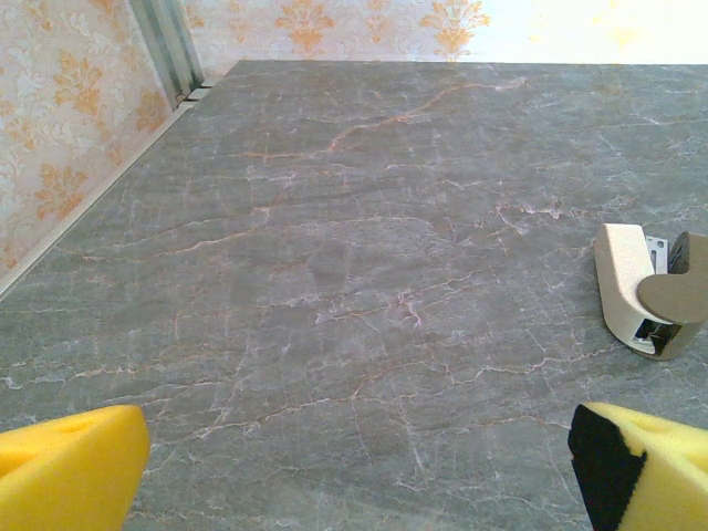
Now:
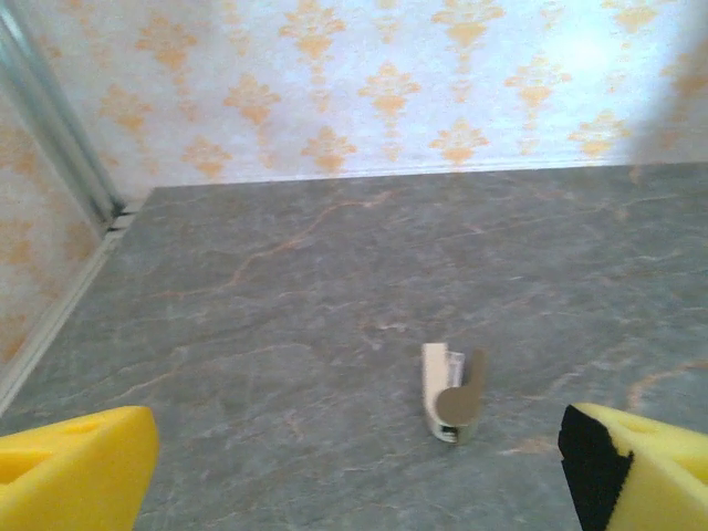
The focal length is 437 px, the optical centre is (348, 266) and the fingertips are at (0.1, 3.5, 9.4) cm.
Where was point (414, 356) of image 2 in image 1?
[577, 247]
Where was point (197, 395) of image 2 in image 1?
[279, 259]
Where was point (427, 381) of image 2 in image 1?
[615, 265]
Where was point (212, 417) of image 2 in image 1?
[299, 285]
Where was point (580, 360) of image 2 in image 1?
out of view
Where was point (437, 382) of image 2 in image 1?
[631, 268]
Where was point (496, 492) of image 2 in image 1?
out of view
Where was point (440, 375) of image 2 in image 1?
[637, 260]
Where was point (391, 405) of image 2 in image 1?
[548, 299]
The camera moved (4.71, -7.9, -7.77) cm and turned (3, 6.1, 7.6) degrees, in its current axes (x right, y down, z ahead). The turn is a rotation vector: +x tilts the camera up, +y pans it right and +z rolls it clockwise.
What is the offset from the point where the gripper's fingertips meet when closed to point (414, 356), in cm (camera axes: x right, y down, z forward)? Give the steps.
Match in image 1: (577, 247)
Lens distortion: small
With the camera's turn undone = (577, 247) rotated by (-3, -6.1, -7.6) degrees = (518, 245)
Shift in y = 245 - 356 = -111 px
Pixels from centre = 245 - 266 = -21 px
Depth = (focal length * move down - pixels from centre * move ahead) / shift = (437 * (-7.9) - (-21) * (-7.77)) / (-111) = (-3452.3 - 163.17) / (-111) = -3615.47 / (-111) = 32.6 cm
Right of the camera = (x - centre x) * depth / focal length = (414 - 348) * 32.6 / 437 = 4.9 cm
Down from the camera = (y - centre y) * depth / focal length = (356 - 266) * 32.6 / 437 = 6.7 cm
Offset = (right, down, depth) - fingertips = (4.9, 6.7, 32.6) - (0.1, 3.5, 9.4) = (4.8, 3.2, 23.2) cm
Would the fingertips close on that exact spot? no
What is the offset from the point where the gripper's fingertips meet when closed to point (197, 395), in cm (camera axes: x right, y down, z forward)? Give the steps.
Match in image 1: (279, 259)
Lens distortion: small
With the camera's turn undone = (279, 259) rotated by (-3, -6.1, -7.6) degrees = (232, 294)
Shift in y = 294 - 395 = -101 px
Pixels from centre = 294 - 266 = 28 px
Depth = (focal length * move down - pixels from centre * move ahead) / shift = (437 * (-7.9) - 28 * (-7.77)) / (-101) = (-3452.3 - (-217.56)) / (-101) = -3234.74 / (-101) = 32.0 cm
Right of the camera ≈ -11.2 cm
Down from the camera ≈ 9.5 cm
Offset = (right, down, depth) - fingertips = (-11.2, 9.5, 32.0) - (0.1, 3.5, 9.4) = (-11.3, 6.0, 22.6) cm
Would the fingertips close on that exact spot? no
